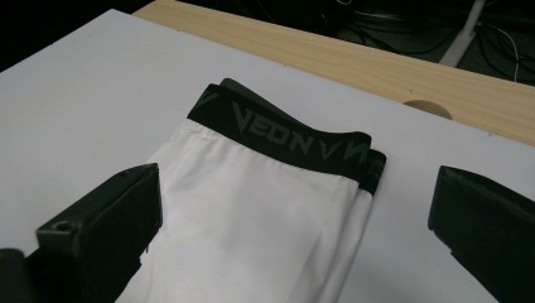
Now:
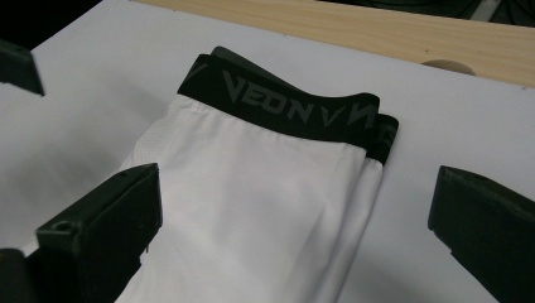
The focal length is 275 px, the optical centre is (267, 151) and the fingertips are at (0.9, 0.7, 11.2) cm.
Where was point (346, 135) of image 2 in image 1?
[342, 168]
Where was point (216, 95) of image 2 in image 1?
[225, 123]
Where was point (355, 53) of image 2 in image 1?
[349, 90]
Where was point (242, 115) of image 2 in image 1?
[249, 143]
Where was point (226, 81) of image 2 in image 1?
[235, 111]
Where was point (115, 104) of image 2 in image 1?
[121, 122]
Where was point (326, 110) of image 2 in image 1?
[324, 144]
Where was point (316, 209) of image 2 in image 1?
[314, 233]
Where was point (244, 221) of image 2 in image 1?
[249, 241]
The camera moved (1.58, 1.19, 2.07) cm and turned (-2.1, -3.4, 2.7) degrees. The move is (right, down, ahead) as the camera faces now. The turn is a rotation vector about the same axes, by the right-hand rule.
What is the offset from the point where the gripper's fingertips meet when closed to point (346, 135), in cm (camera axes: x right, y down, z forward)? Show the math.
Same point in image 1: (342, 168)
Lens distortion: small
Without the rotation = (342, 168) rotated by (2.1, 3.4, -2.7) degrees = (360, 154)
Parallax in y = 154 − 135 = 19 px
Pixels from centre = 154 − 151 = 3 px
Depth = (focal length × move down − pixels from centre × move ahead) ÷ parallax = (275 × 1.19 − 3 × 2.07) ÷ 19 = (327.25 − 6.21) ÷ 19 = 321.04 ÷ 19 = 16.9 cm
Right of the camera = (x − centre x) × depth ÷ focal length = (346 − 267) × 16.9 ÷ 275 = 4.9 cm
Down from the camera = (y − centre y) × depth ÷ focal length = (135 − 151) × 16.9 ÷ 275 = -1.0 cm
From the fingertips = (right, down, depth) − fingertips = (4.9, -1.0, 16.9) − (0.9, 0.7, 11.2) = (4.0, -1.7, 5.7) cm
Would the fingertips close on that exact spot? no
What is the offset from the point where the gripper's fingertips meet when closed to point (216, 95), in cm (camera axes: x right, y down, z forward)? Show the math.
Same point in image 1: (225, 123)
Lens distortion: small
Without the rotation = (225, 123) rotated by (2.1, 3.4, -2.7) degrees = (240, 115)
Parallax in x = 240 − 216 = 24 px
Pixels from centre = 240 − 267 = -27 px
Depth = (focal length × move right − pixels from centre × move ahead) ÷ parallax = (275 × 1.58 − (-27) × 2.07) ÷ 24 = (434.5 − (-55.89)) ÷ 24 = 490.39 ÷ 24 = 20.4 cm
Right of the camera = (x − centre x) × depth ÷ focal length = (216 − 267) × 20.4 ÷ 275 = -3.8 cm
Down from the camera = (y − centre y) × depth ÷ focal length = (95 − 151) × 20.4 ÷ 275 = -4.2 cm
From the fingertips = (right, down, depth) − fingertips = (-3.8, -4.2, 20.4) − (0.9, 0.7, 11.2) = (-4.7, -4.9, 9.2) cm
Would the fingertips close on that exact spot? no
